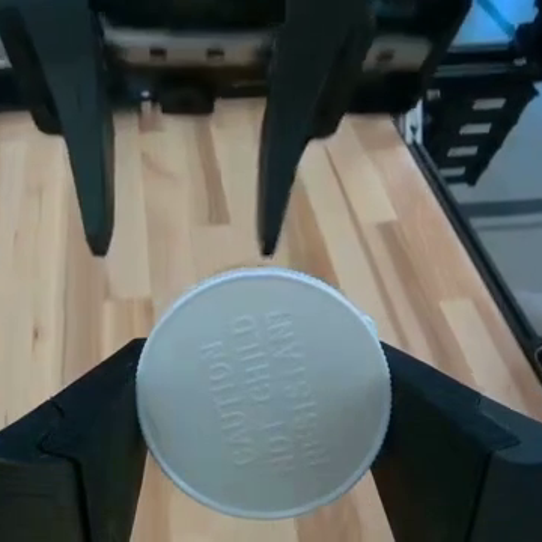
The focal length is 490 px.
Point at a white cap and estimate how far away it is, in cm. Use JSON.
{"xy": [265, 383], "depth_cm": 8.5}
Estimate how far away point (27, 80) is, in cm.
18.0
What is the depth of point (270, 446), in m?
0.085
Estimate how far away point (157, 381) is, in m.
0.087
